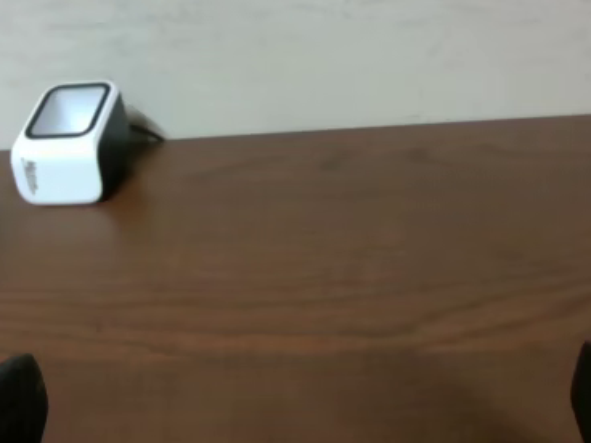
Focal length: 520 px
Please tell me the depth of pixel <219, 166> as seen from the camera. (in millimetres) Return JSON. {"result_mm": 546}
Find the real distance, not the image one, between pixel <87, 7> and pixel <312, 355>. (in millimetres) Return JSON. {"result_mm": 439}
Estimate the camera's range to pixel <312, 355>. (in millimetres) Return JSON. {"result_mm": 313}
Depth reading at pixel <431, 276> (millimetres)? Return JSON. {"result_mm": 364}
Depth reading at pixel <87, 7> (millimetres)? Return JSON. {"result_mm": 535}
Tell me how far it is between pixel <431, 276> and pixel <411, 195>. (in millimetres) Return JSON. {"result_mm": 115}
How far back from the lens is pixel <411, 195> (millimetres)? Return JSON. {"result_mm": 461}
Give me the depth of pixel <315, 440>. (in millimetres) Return JSON. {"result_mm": 264}
